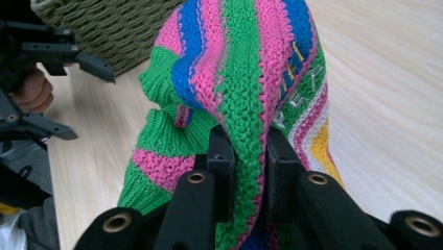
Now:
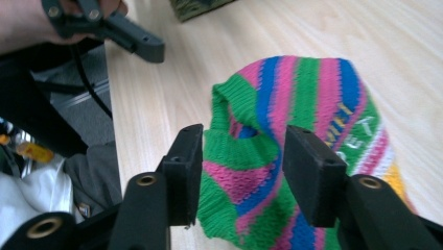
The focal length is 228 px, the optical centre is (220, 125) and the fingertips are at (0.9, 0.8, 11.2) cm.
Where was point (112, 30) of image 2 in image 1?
[29, 126]
